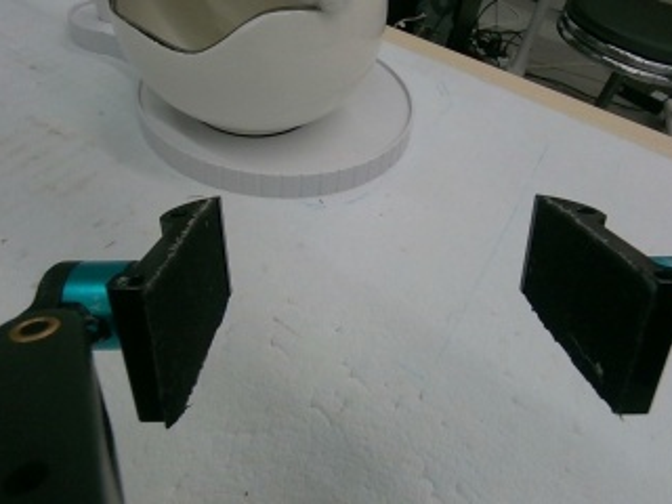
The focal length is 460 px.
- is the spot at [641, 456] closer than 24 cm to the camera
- yes
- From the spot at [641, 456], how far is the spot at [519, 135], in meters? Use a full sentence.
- The distance from the spot at [641, 456] to the spot at [519, 135] is 0.206 m.
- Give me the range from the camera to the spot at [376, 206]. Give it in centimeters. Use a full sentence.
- Along the camera's viewing axis, the spot at [376, 206] is 24.1 cm out.
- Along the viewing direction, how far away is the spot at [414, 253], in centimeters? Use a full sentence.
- The spot at [414, 253] is at a depth of 22.2 cm.
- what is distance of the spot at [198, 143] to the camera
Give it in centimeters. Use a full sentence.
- The spot at [198, 143] appears at a camera distance of 23.9 cm.
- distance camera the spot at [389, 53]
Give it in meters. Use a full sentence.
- The estimated depth of the spot at [389, 53] from the camera is 0.361 m.
